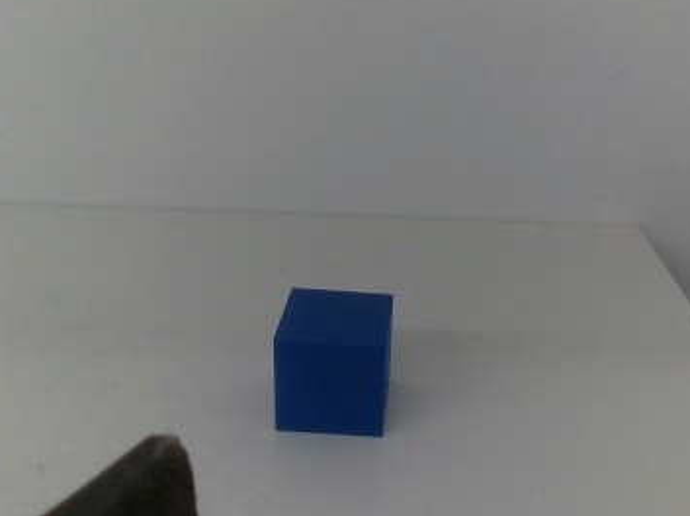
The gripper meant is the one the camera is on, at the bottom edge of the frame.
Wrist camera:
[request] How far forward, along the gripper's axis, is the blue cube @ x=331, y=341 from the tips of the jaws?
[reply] The blue cube @ x=331, y=341 lies ahead of the gripper tips, along the gripper axis, by 25.6 centimeters.
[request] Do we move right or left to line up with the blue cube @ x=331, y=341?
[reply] The side of the gripper that the blue cube @ x=331, y=341 is on is the left.
